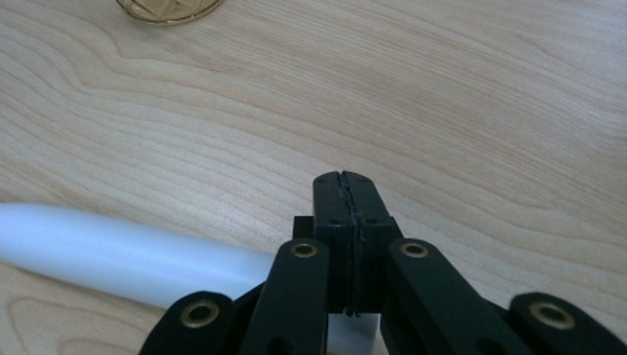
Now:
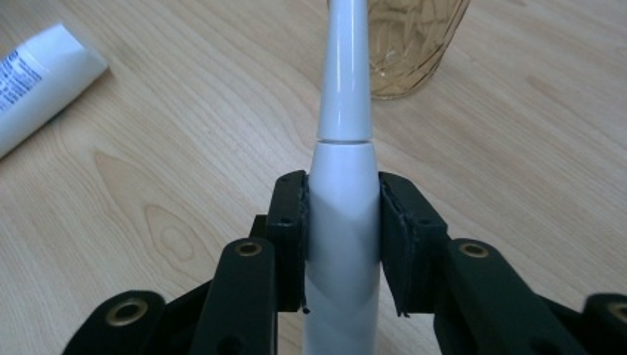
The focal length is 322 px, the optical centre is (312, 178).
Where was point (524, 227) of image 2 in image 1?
[333, 106]
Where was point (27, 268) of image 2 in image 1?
out of view
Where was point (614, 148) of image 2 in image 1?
[411, 20]
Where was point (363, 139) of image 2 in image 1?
out of view
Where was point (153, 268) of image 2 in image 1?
out of view
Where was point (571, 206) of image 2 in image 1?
[379, 77]
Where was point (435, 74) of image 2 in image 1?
out of view
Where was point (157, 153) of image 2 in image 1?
out of view
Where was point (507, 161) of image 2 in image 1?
[310, 52]
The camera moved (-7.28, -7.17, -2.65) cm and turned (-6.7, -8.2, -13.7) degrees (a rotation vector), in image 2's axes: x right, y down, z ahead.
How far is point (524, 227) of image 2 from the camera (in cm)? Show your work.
In image 1: (333, 106)
Lens distortion: small
With the camera's turn undone = (333, 106) rotated by (6.7, 8.2, 13.7) degrees = (403, 76)
Disparity in y = 76 - 227 = -151 px
Pixels from centre = 76 - 178 = -102 px
Depth = (focal length * move down - pixels from centre * move ahead) / disparity = (322 * (-7.17) - (-102) * (-2.65)) / (-151) = (-2308.74 - 270.3) / (-151) = -2579.04 / (-151) = 17.1 cm
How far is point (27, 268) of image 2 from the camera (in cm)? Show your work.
In image 1: out of view, so can't triangulate
Depth ~ 18.6 cm
